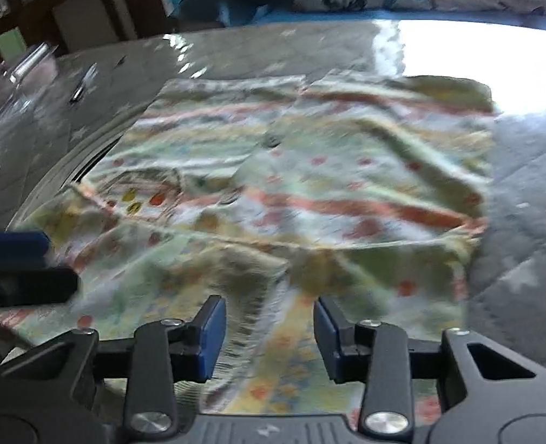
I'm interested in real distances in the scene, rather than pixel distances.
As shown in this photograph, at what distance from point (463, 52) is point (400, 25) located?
11.6 cm

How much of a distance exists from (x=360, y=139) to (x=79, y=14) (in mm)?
3049

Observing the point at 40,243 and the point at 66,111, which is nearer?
the point at 40,243

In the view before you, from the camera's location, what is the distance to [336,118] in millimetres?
321

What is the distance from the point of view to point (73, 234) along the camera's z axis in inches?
10.47

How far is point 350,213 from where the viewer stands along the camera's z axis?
0.240m

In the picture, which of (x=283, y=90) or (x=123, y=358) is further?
(x=283, y=90)

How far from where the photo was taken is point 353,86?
0.344 m

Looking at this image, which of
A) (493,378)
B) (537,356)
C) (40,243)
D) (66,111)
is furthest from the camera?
(66,111)

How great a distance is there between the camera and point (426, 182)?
24.1 cm

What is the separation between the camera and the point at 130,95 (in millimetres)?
462

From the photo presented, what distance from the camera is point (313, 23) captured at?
1.685 feet

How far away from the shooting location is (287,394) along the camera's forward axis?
0.162 m

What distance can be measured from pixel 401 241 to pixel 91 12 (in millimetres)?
3063

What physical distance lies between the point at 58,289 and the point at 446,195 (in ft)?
0.702

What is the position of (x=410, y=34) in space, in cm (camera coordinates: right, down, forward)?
(16.8, -22.7, 43.0)

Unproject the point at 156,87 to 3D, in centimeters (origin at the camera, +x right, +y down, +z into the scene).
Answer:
(-14.2, -16.3, 45.6)

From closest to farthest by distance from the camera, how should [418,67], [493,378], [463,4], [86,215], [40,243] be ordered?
[493,378] < [40,243] < [86,215] < [418,67] < [463,4]

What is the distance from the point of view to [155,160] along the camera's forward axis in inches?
13.38

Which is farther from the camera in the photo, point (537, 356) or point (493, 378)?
point (537, 356)

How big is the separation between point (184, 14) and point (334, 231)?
1.448 m

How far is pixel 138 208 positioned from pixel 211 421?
0.257 m

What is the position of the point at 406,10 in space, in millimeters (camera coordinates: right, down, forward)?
(541, -848, 1397)
